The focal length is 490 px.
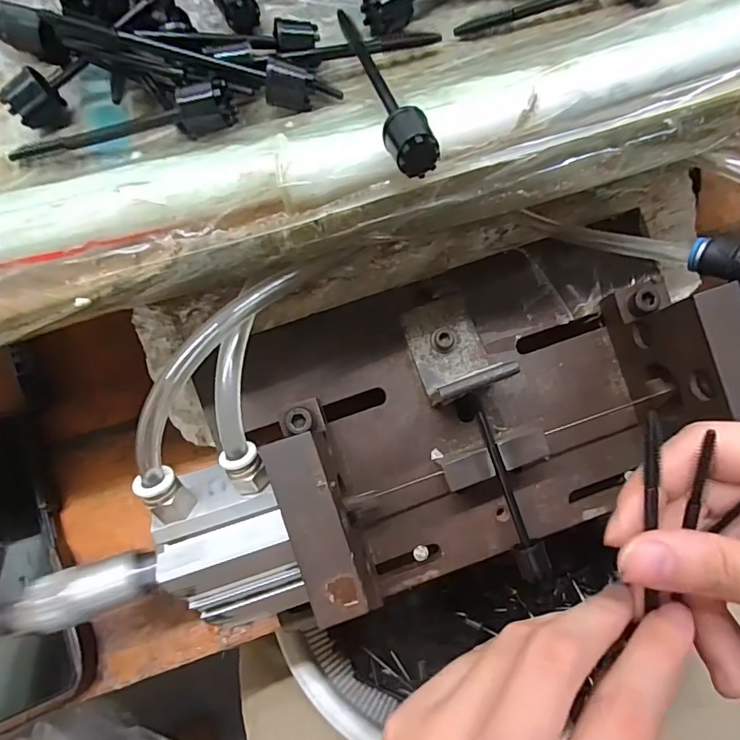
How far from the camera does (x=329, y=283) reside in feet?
0.894

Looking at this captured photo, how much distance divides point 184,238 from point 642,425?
22.7 cm

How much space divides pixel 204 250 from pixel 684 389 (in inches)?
7.88

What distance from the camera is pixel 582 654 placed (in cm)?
11.4

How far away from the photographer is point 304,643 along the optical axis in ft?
1.339

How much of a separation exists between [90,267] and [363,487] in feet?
0.466

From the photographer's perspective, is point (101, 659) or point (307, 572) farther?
point (101, 659)

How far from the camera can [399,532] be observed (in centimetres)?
24.0

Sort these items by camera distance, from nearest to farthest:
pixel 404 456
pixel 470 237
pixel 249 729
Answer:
pixel 404 456
pixel 470 237
pixel 249 729

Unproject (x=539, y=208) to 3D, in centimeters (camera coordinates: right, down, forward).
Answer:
(9.7, -8.9, 28.0)

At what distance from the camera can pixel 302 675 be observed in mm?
394

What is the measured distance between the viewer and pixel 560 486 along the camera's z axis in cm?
24.0

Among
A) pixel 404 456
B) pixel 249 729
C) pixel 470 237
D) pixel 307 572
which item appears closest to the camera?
pixel 307 572

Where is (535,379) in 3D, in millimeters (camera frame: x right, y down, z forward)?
(87, 6, 248)

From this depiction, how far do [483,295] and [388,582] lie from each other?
155 millimetres

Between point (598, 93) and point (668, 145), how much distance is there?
0.038 m

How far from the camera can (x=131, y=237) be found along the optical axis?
17.9 centimetres

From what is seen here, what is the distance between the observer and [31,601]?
0.670 feet

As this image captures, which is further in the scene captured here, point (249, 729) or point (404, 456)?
point (249, 729)

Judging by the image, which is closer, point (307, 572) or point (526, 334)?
point (307, 572)

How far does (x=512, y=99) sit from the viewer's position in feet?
0.581

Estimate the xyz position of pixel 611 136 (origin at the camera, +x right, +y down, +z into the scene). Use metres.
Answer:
(0.090, -0.084, 0.183)

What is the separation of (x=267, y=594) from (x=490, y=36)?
0.815 ft
